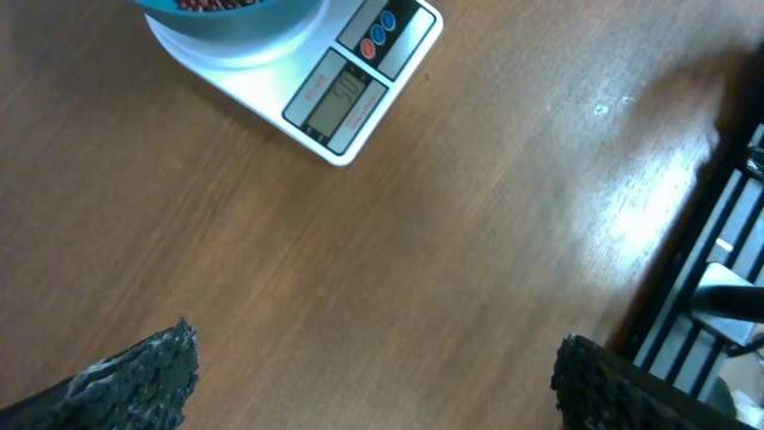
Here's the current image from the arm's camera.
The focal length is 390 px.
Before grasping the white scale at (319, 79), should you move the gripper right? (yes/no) no
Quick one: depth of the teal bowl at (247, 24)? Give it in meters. 0.24 metres
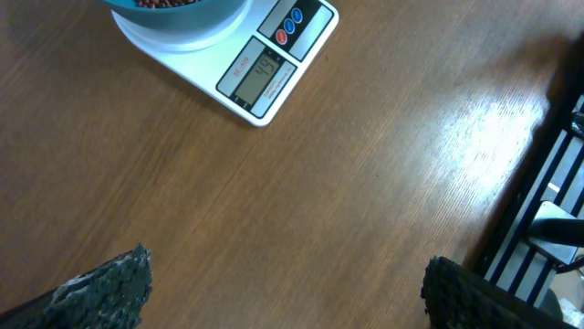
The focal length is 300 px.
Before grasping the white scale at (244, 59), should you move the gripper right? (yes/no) no
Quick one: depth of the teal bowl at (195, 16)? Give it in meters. 0.24 metres
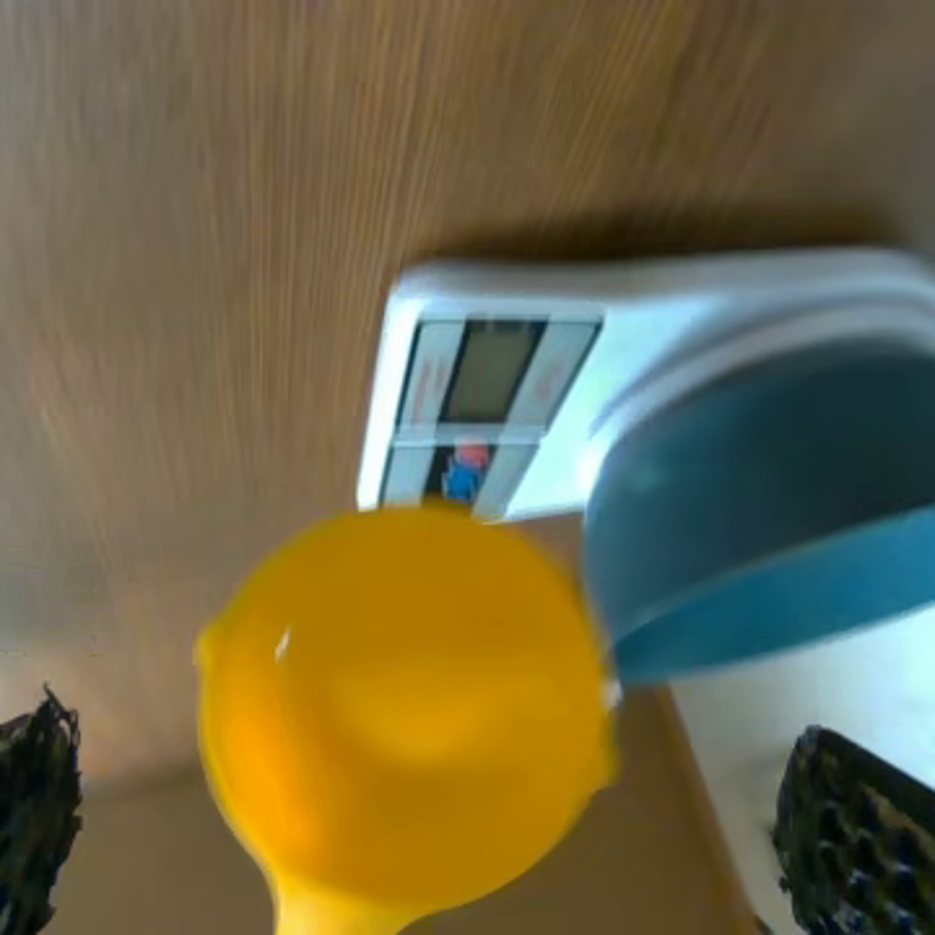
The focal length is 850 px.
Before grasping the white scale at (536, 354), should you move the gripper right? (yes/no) yes
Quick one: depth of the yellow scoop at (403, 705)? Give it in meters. 0.13 metres
